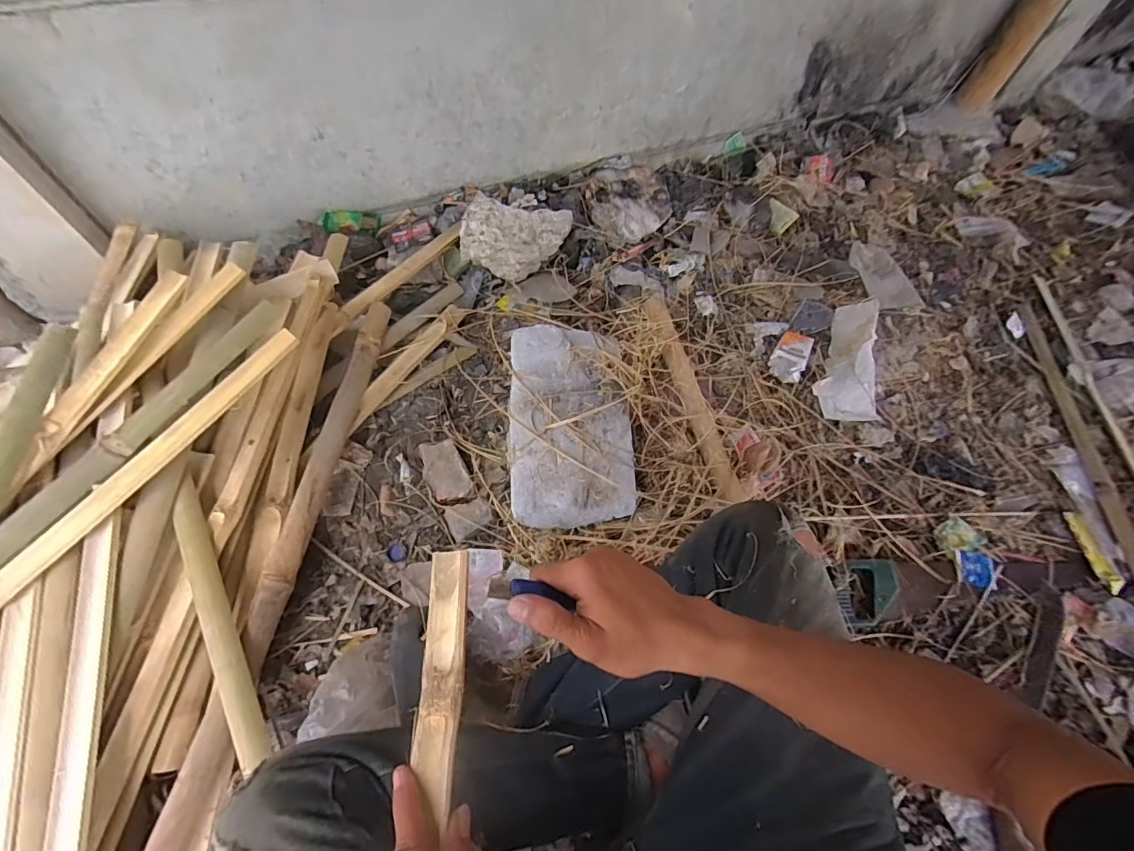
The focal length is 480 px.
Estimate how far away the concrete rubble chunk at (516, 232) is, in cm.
104.1
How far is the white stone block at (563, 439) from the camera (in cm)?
82.2
